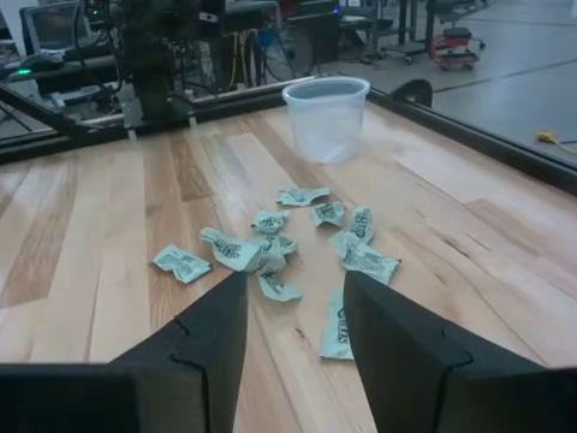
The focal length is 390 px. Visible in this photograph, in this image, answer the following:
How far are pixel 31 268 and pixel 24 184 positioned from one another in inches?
9.59

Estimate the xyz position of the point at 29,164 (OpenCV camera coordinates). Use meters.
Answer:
(-0.427, -0.086, 0.610)

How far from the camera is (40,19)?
236.8 centimetres

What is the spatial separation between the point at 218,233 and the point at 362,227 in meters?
0.137

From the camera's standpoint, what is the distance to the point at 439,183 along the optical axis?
1.434 feet

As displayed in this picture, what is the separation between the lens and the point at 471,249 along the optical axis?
33.7cm

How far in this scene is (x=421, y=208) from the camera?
0.396 meters

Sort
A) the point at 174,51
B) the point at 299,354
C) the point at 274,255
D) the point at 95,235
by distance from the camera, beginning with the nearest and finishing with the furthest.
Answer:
the point at 299,354
the point at 274,255
the point at 95,235
the point at 174,51

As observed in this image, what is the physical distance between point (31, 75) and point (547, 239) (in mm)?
1225

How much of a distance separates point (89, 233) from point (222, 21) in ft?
1.126

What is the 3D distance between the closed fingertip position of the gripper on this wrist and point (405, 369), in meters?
0.044

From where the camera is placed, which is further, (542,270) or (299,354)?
(542,270)

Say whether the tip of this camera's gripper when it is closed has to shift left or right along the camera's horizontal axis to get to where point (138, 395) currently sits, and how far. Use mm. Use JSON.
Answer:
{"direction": "left", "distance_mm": 16}

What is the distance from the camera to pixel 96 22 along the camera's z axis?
0.460 metres

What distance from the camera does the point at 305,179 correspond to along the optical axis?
471 millimetres

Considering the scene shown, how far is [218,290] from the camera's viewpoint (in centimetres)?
9.0

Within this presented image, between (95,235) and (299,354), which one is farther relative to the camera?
(95,235)

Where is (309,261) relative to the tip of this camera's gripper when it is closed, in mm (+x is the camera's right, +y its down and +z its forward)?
(15, 20, 229)

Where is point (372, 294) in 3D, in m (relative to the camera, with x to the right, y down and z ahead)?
(0.018, 0.017, 0.088)

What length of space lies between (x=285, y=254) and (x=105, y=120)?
20.23 inches

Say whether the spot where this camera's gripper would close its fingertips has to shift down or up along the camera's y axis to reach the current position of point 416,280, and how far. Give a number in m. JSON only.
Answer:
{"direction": "down", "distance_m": 0.031}

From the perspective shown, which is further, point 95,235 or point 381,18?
point 381,18

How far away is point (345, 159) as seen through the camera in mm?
511

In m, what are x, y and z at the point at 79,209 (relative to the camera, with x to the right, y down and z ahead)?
(-0.254, -0.008, 0.457)

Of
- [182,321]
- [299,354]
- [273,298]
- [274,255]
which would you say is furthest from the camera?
[274,255]

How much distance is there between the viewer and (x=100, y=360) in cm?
26.3

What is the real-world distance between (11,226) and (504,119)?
9.392 feet
